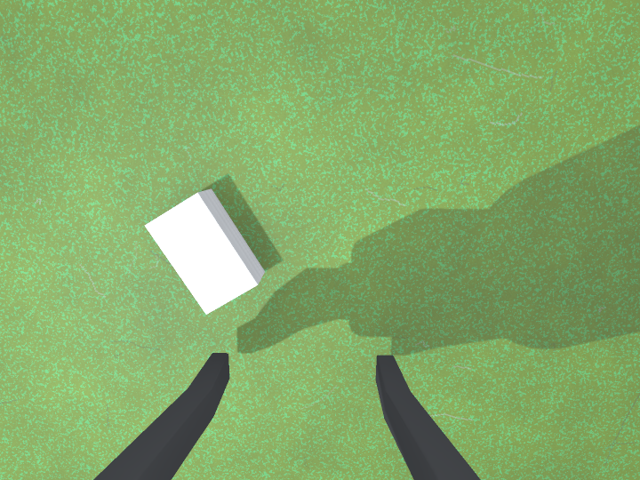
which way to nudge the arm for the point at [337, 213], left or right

right

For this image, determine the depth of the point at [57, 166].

about 17.1 centimetres

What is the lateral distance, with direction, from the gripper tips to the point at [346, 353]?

right: 2.0 centimetres

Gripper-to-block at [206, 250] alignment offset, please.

left: 3.8 centimetres / up: 5.3 centimetres

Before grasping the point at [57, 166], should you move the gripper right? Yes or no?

no

